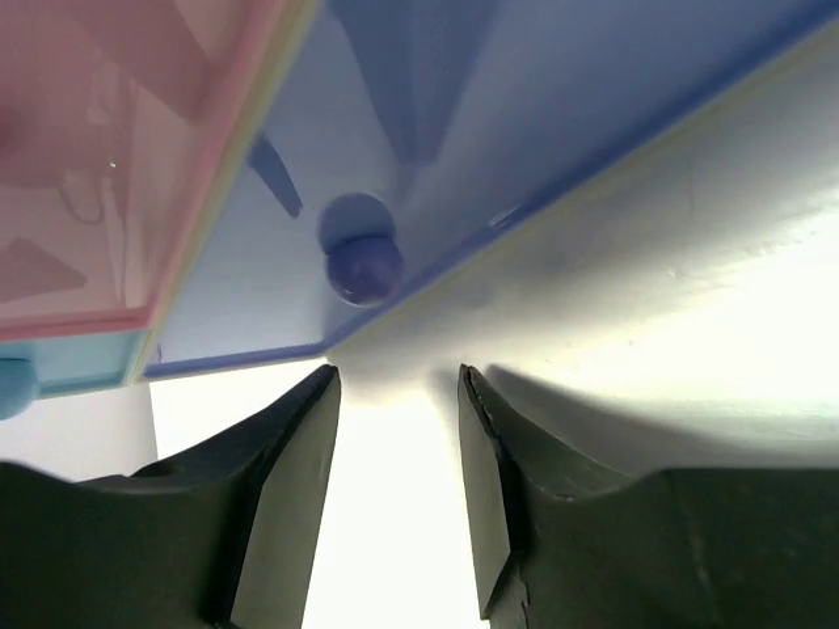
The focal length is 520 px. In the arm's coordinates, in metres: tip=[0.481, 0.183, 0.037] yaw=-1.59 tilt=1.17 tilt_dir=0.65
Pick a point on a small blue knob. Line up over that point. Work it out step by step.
Small blue knob: at (19, 379)
Spot straight below the gripper: (457, 372)
Error right in the image ≈ -0.043 m
Error up in the image ≈ 0.002 m
Image right, in the arm's axes = (cos(yaw), sin(yaw)) = (cos(-1.59), sin(-1.59)) = (-0.019, -1.000)
Image up, in the arm's axes = (-sin(yaw), cos(yaw)) = (1.000, -0.019)
Move = error right × image right + error up × image up = -0.043 × (-0.019, -1.000) + 0.002 × (1.000, -0.019) = (0.003, 0.043) m
Goal = tip + move = (0.481, 0.183) + (0.003, 0.043) = (0.484, 0.226) m
Length of the move = √(0.003² + 0.043²) = 0.043 m
Lined up before the move (within 0.02 m)? 0.043 ≥ 0.02, so no
